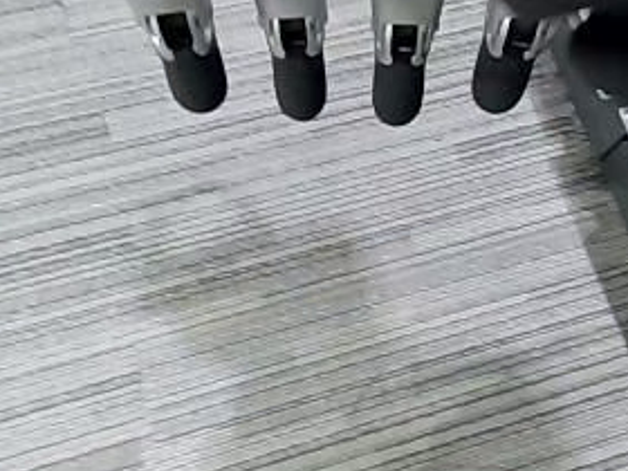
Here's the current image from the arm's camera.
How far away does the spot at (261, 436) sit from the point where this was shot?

Roughly 63 centimetres.

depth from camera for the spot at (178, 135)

About 72 centimetres.

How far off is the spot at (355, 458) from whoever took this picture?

Depth: 62 centimetres.

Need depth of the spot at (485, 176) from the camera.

69 centimetres, roughly.

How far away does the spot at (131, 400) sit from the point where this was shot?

64 centimetres, roughly.

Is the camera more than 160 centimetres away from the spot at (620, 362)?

No.

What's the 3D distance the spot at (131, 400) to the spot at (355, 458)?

Estimated: 20 centimetres.

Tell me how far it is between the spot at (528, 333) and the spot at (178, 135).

Just about 39 centimetres.

